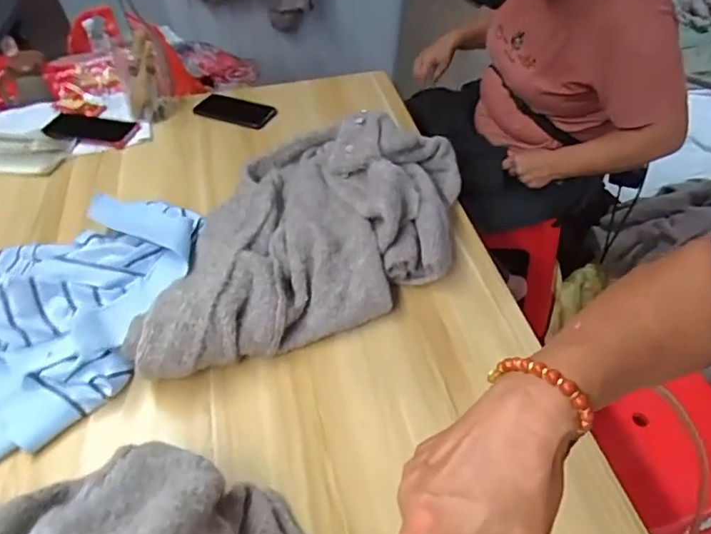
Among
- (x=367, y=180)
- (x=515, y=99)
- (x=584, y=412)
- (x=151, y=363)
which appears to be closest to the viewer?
(x=584, y=412)

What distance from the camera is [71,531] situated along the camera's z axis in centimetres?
41.2

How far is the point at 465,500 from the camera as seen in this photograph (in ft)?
0.902

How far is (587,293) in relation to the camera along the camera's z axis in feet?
5.077

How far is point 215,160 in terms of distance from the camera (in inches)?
40.09

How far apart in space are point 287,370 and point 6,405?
31.6cm

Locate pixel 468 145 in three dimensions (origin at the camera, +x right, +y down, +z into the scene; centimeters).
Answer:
(23.8, -25.5, 113.0)

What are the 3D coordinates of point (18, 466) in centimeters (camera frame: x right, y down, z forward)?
(-35.9, 21.2, 63.7)

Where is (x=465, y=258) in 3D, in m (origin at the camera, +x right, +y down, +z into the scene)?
(0.164, -0.012, 0.813)

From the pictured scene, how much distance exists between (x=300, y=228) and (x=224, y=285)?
134mm

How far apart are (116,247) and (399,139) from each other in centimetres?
44.4

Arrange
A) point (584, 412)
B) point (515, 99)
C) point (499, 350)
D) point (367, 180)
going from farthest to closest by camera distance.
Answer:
1. point (515, 99)
2. point (367, 180)
3. point (499, 350)
4. point (584, 412)

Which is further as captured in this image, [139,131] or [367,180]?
[139,131]

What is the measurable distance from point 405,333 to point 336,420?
0.144 m

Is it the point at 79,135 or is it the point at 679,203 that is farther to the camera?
the point at 679,203

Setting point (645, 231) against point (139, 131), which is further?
point (645, 231)

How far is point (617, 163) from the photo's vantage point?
93.5 centimetres

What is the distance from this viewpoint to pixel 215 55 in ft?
4.733

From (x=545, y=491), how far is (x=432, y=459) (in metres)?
0.061

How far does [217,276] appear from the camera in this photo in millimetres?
695

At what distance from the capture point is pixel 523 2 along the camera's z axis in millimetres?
1014

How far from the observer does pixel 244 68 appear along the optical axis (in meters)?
1.449

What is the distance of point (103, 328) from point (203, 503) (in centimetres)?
28.8
